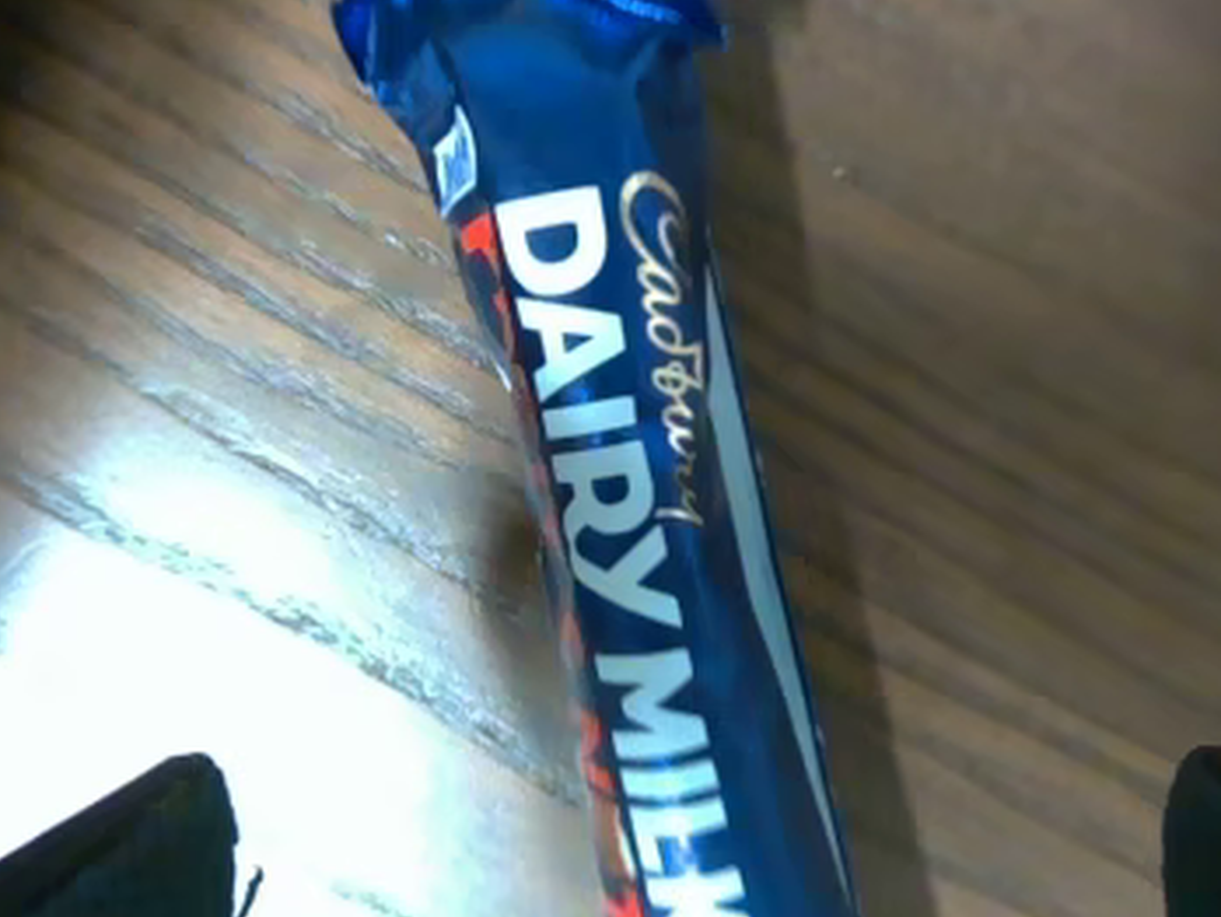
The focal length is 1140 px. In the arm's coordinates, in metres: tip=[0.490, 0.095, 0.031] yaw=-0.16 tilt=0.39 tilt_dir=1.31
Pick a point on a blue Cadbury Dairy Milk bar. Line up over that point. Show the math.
Blue Cadbury Dairy Milk bar: pixel (526, 47)
Spot straight below the gripper: (675, 796)
Offset right in the image: about -0.014 m
Offset up in the image: about 0.070 m
Image right, in the arm's axes = (cos(yaw), sin(yaw)) = (cos(-0.16), sin(-0.16)) = (0.987, -0.159)
Image up, in the arm's axes = (-sin(yaw), cos(yaw)) = (0.159, 0.987)
Move = offset right * image right + offset up * image up = -0.014 * (0.987, -0.159) + 0.070 * (0.159, 0.987) = (-0.003, 0.071) m
Target = tip + move = (0.490, 0.095) + (-0.003, 0.071) = (0.487, 0.166) m
Length of the move = sqrt((-0.003)^2 + 0.071^2) = 0.071 m
Lined up before moving (within 0.02 m)? 0.071 >= 0.02, so no
